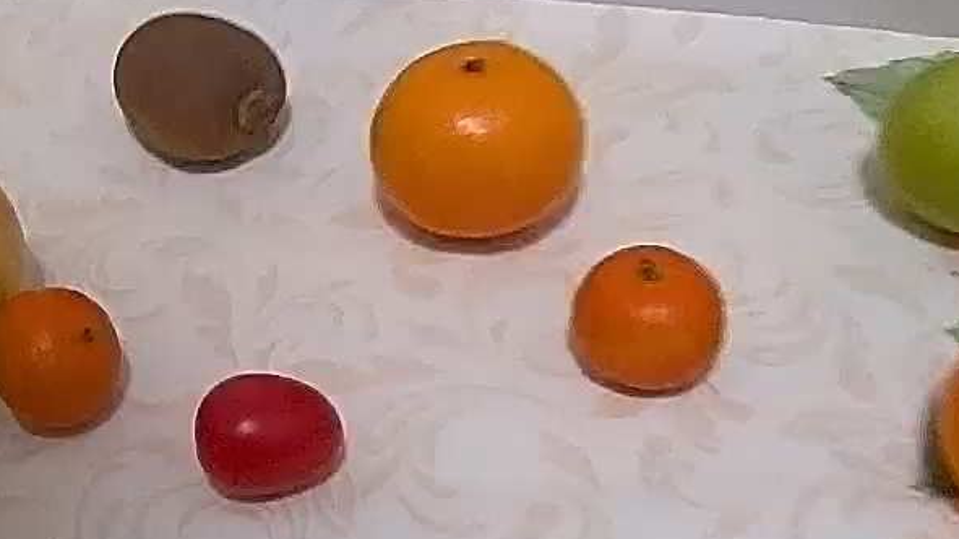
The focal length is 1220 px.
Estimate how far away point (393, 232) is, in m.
0.360
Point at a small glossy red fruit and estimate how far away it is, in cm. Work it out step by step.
Pixel: (266, 439)
Edge pixels: (195, 435), (344, 435)
Span in the image = 344 − 195 = 149 px
Real span ≈ 3.6 cm
Distance = focal length × real span ÷ span in the image = 1220 × 3.6 ÷ 149 = 29.5 cm
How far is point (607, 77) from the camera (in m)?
0.409
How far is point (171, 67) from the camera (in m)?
0.375
